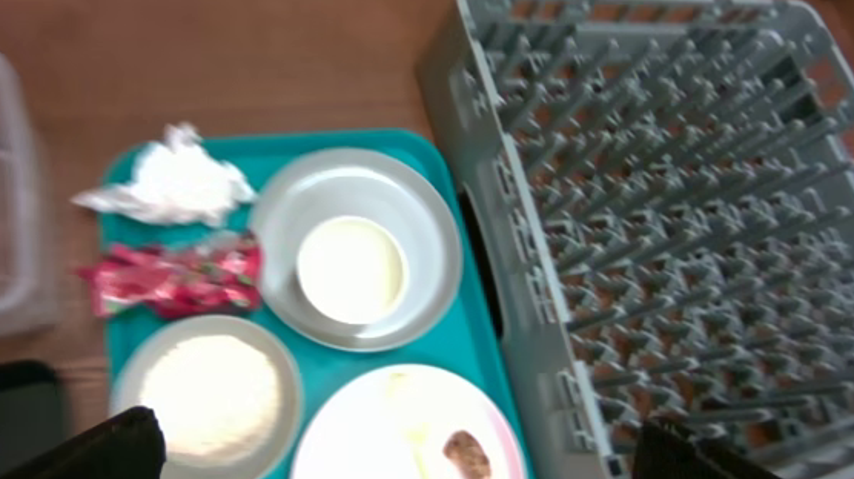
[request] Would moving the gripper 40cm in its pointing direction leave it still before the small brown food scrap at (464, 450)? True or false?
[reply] false
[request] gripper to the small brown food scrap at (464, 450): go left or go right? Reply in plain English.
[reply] To reach the small brown food scrap at (464, 450), the hand has to go right.
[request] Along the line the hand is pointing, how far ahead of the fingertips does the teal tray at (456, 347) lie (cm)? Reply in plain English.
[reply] The remaining forward travel before the fingers are even with the teal tray at (456, 347) is 29.3cm.
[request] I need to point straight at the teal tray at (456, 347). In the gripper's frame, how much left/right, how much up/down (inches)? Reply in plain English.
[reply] To center the teal tray at (456, 347) on the tool axis, the gripper moves 2.0in right and 7.7in down.
